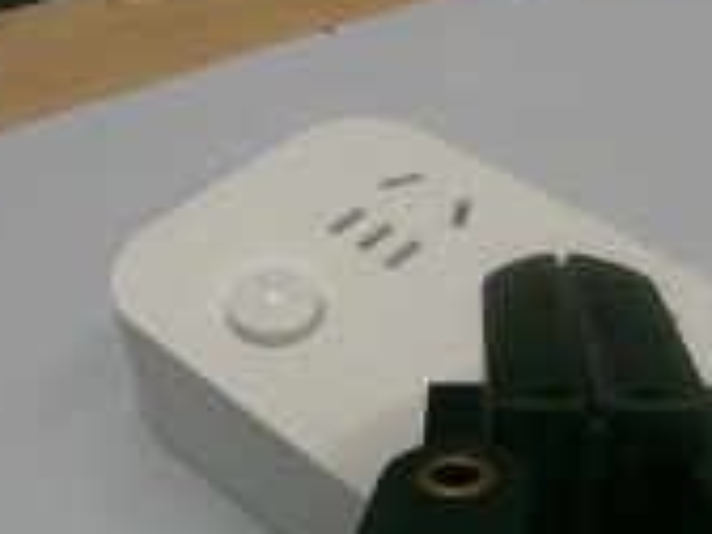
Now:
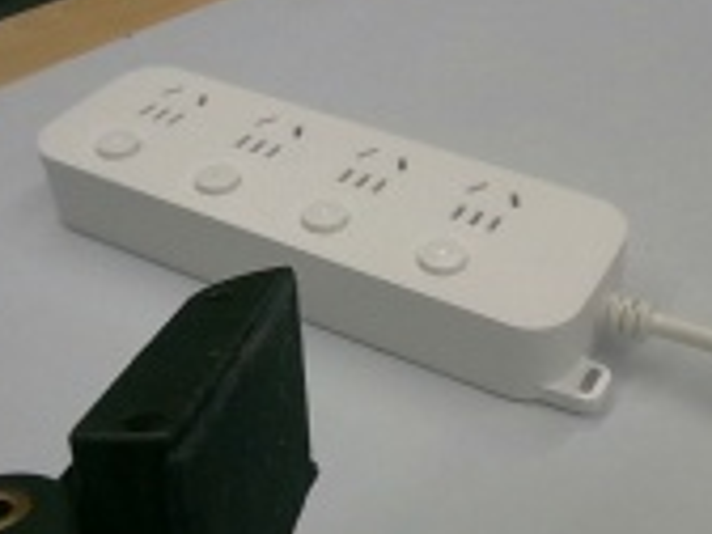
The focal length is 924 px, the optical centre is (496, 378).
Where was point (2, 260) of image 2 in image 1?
[18, 486]
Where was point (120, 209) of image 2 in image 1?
[259, 459]
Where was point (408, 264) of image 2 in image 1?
out of view
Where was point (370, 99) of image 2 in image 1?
out of view
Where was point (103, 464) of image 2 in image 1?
on the gripper
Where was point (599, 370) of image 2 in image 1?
out of view
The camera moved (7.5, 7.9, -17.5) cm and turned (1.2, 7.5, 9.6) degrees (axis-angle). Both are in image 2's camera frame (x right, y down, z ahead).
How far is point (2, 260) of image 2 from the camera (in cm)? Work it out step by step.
Match in image 1: (18, 486)
Lens distortion: small
Without the rotation = (18, 486) rotated by (-1.2, -7.5, -9.6) degrees = (-120, 611)
Shift in y = 611 - 260 = 351 px
Pixels from centre = 611 - 378 = 233 px
Depth = (focal length * move down - pixels from centre * move ahead) / shift = (924 * 7.9 - 233 * (-17.5)) / 351 = (7299.6 - (-4077.5)) / 351 = 11377.1 / 351 = 32.4 cm
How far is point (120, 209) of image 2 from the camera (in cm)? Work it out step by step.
Match in image 1: (259, 459)
Lens distortion: small
Without the rotation = (259, 459) rotated by (-1.2, -7.5, -9.6) degrees = (144, 533)
Shift in y = 533 - 209 = 324 px
Pixels from centre = 533 - 378 = 155 px
Depth = (focal length * move down - pixels from centre * move ahead) / shift = (924 * 7.9 - 155 * (-17.5)) / 324 = (7299.6 - (-2712.5)) / 324 = 10012.1 / 324 = 30.9 cm
